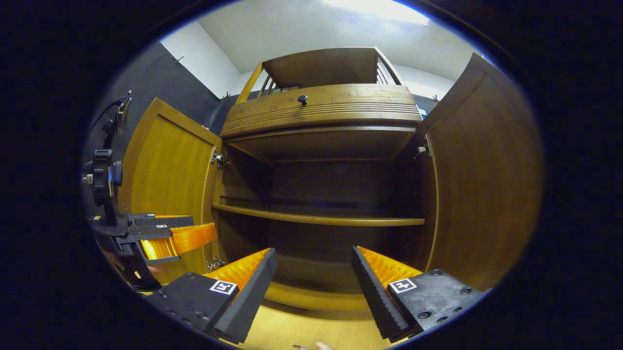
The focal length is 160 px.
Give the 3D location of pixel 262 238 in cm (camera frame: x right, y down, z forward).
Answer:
(-22.2, 29.8, 61.8)

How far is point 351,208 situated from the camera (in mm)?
585

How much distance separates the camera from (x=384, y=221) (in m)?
0.257

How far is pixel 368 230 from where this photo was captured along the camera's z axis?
558 mm

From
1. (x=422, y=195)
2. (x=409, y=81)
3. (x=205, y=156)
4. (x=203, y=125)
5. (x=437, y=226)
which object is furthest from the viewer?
(x=409, y=81)

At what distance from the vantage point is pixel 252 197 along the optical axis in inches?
22.71

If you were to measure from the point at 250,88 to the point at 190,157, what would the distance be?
0.457m

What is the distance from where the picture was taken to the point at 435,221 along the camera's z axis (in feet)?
0.672

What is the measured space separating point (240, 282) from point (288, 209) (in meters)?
0.574

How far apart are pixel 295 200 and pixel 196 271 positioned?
493mm

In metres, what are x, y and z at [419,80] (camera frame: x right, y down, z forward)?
(1.385, -1.436, 1.265)

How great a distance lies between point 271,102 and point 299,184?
15.37 inches

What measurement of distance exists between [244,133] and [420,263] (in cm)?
57.3

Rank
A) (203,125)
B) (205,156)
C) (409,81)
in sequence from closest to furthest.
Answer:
1. (205,156)
2. (203,125)
3. (409,81)

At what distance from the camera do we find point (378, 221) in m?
0.260

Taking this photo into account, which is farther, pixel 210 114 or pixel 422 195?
pixel 210 114

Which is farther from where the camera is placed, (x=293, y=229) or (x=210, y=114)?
(x=210, y=114)

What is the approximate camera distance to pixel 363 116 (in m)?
0.311

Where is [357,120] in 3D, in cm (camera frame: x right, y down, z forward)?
(10.0, -14.7, 31.6)

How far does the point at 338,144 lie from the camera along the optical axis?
431 millimetres

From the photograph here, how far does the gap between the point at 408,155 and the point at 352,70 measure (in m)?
0.617

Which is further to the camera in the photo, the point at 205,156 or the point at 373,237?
the point at 373,237

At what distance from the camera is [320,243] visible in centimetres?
58.9
